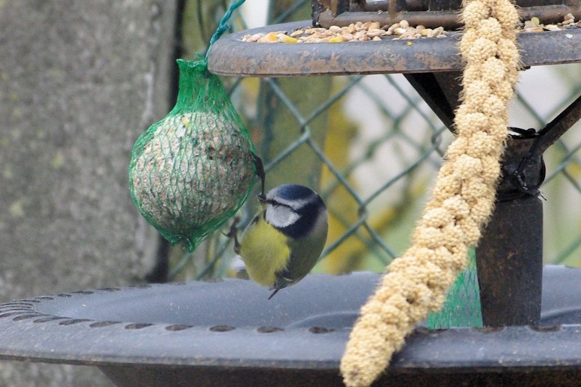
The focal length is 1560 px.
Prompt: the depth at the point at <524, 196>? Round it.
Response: 0.72 metres

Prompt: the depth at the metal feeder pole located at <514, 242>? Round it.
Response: 0.72 metres

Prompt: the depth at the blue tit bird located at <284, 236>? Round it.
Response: 0.85 metres

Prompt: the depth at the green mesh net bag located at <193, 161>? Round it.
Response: 0.77 metres

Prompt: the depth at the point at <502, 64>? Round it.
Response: 0.62 metres

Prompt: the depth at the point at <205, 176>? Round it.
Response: 0.77 metres

